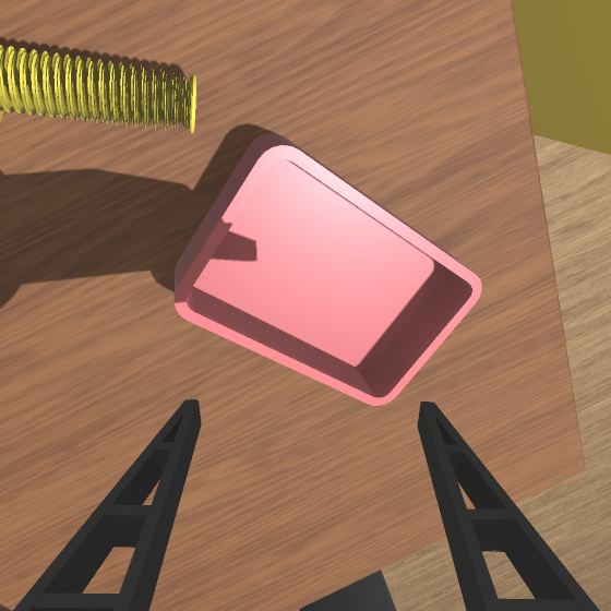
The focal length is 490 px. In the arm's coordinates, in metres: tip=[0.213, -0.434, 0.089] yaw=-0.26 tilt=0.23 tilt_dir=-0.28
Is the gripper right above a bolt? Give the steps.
Bolt: at (93, 91)
Where the gripper would land: (262, 275)
Offset right in the picture ≈ -0.054 m
Offset up in the picture ≈ 0.078 m
Picture right, in the arm's axes = (cos(yaw), sin(yaw)) = (cos(-0.26), sin(-0.26)) = (0.966, -0.257)
Picture up, in the arm's axes = (-sin(yaw), cos(yaw)) = (0.257, 0.966)
Move = offset right × picture right + offset up × picture up = -0.054 × (0.966, -0.257) + 0.078 × (0.257, 0.966) = (-0.032, 0.089) m
New position = tip + move = (0.213, -0.434) + (-0.032, 0.089) = (0.181, -0.345) m
Distance to move = √((-0.032)² + 0.089²) = 0.095 m
Lined up (within 0.02 m)? 0.095 ≥ 0.02, so no
